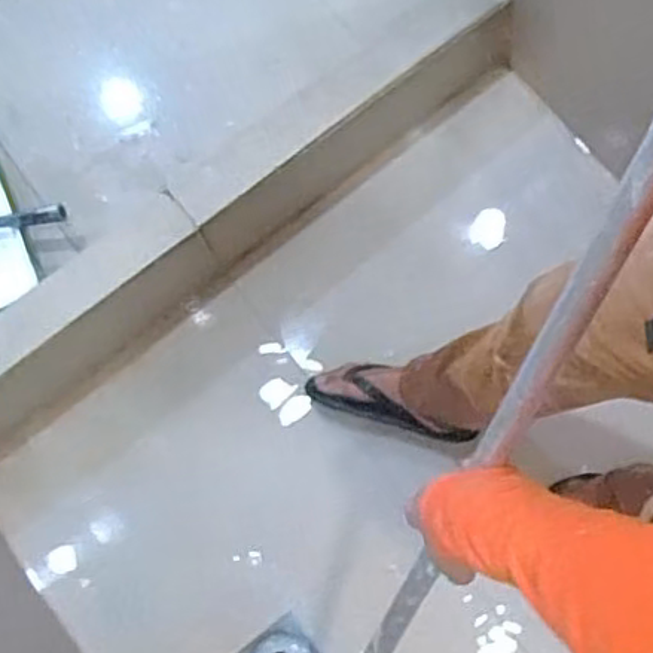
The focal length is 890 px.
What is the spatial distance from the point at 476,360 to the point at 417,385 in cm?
14.1

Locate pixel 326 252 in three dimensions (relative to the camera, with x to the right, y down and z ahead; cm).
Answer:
(0.1, -11.8, 144.8)

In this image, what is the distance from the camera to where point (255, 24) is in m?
1.56

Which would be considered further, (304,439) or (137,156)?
(137,156)

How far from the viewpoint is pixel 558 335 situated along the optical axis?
20.27 inches

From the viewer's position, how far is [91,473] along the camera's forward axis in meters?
1.36

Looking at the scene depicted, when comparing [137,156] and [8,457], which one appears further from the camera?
[137,156]

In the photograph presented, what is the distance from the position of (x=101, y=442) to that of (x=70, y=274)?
26.6 centimetres

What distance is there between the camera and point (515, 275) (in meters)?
1.43

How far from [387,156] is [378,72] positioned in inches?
6.21

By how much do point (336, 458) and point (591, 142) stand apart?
2.123 ft

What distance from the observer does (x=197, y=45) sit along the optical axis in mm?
1567

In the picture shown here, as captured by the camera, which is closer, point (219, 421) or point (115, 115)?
point (219, 421)

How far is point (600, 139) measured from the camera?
1433 millimetres

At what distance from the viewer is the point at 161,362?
1.42 meters

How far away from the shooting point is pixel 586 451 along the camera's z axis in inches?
50.50

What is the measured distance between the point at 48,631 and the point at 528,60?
3.656ft

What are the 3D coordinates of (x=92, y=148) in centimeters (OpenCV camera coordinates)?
(-38.6, -29.4, 152.6)

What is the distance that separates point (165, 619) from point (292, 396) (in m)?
0.38

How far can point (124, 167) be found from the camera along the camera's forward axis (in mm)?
1516

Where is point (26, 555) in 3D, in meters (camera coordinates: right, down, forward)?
(-0.440, 0.337, 1.318)
